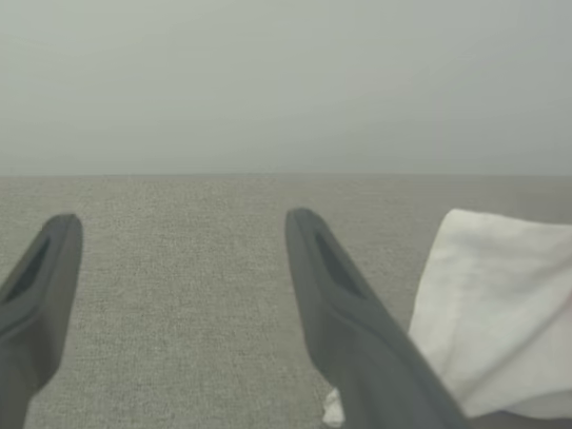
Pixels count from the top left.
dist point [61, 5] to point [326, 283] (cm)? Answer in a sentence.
The straight-line distance between point [61, 5] and point [326, 283] is 52.5 cm.

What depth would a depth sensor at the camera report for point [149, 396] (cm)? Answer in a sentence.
From the viewpoint of this photo, point [149, 396] is 23.9 cm away.

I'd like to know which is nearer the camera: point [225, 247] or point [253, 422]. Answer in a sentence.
Between point [225, 247] and point [253, 422], the one closer to the camera is point [253, 422].

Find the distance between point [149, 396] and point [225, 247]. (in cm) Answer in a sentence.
The estimated distance from point [225, 247] to point [149, 396] is 12.7 cm.

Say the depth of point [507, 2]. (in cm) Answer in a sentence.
From where the picture was taken, point [507, 2] is about 61.4 cm away.

